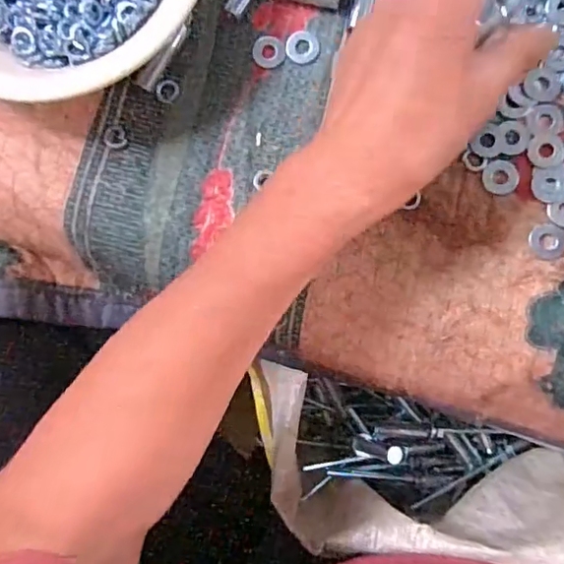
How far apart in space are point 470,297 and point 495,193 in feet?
0.189

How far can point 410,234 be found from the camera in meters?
0.299

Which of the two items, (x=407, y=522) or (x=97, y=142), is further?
(x=407, y=522)

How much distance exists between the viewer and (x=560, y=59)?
0.957 feet

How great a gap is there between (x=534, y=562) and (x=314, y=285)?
9.33 inches

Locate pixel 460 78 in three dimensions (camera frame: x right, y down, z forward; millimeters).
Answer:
(73, -84, 227)

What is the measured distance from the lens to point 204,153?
31.4cm

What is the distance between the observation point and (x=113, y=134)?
31.3cm

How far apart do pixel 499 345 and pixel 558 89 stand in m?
0.139

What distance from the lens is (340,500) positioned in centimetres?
44.0

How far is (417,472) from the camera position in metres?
0.484

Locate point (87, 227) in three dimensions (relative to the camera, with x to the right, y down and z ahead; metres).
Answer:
(-0.108, -0.031, 0.313)

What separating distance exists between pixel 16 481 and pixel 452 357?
8.70 inches

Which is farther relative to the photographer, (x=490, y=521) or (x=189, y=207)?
(x=490, y=521)

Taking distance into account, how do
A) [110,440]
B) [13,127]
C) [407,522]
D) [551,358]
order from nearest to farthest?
[110,440] → [551,358] → [13,127] → [407,522]

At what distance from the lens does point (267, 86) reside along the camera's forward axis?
313mm

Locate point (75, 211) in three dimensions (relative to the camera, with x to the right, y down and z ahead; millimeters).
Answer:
(-113, -40, 308)

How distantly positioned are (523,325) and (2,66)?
300 millimetres

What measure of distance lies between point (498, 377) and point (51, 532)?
0.226 metres

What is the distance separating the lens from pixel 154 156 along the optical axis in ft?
1.035

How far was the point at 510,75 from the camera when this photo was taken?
241mm

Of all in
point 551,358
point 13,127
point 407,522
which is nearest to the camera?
point 551,358

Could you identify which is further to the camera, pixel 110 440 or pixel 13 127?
pixel 13 127
